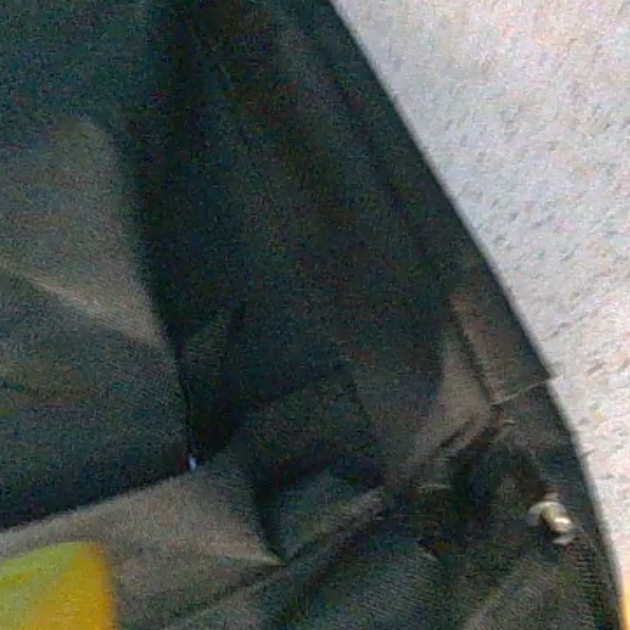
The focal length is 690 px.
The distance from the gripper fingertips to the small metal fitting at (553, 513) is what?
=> Approx. 120 millimeters.
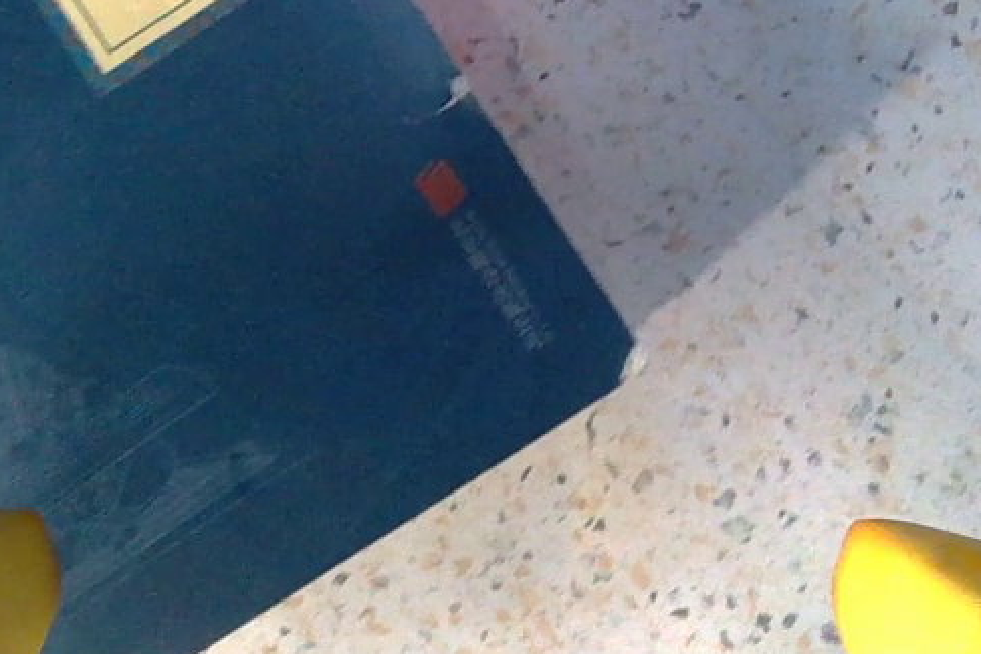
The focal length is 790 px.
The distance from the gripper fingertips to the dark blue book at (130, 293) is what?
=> Approx. 57 millimeters.
